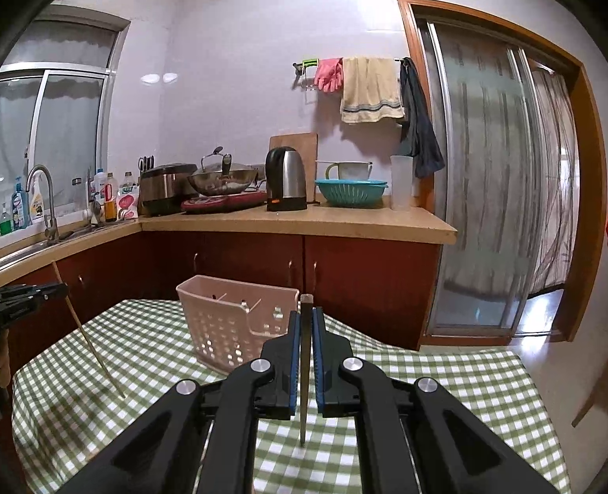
Question: Measure how far pixel (502, 259) and pixel (300, 50) are from each other. Measure in centimeters. Leave out the unit.
Answer: 174.2

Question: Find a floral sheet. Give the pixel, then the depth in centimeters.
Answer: no floral sheet in this image

Question: If you measured straight from pixel (234, 175) to pixel (428, 183) with a ruler, what would you get? Measure in centimeters. Leave out the unit.
Answer: 85.5

